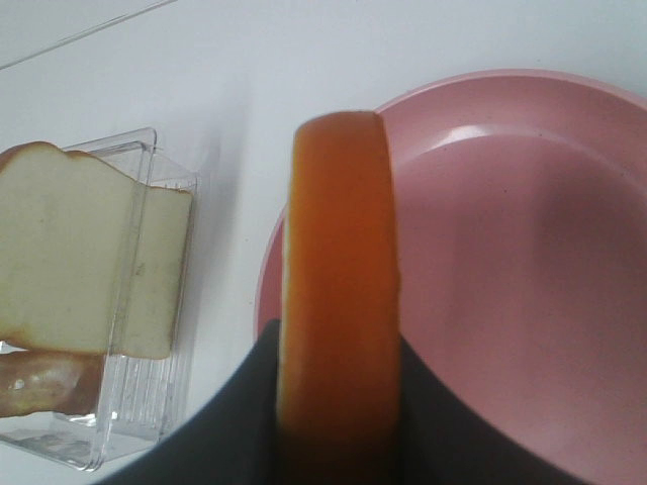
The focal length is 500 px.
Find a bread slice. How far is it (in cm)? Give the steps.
Position in the image: (338, 406)
Edges: (284, 296), (398, 299)
Size in the image = √((398 − 284)² + (299 − 296)²) = 114 px
Actual size ≈ 1.8 cm
Depth = focal length × actual size ÷ size in the image = 500 × 1.8 ÷ 114 = 7.9 cm
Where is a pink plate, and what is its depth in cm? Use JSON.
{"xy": [520, 166], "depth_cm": 22.9}
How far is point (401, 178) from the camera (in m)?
0.258
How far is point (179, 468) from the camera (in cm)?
6.2
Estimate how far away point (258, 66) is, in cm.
34.2
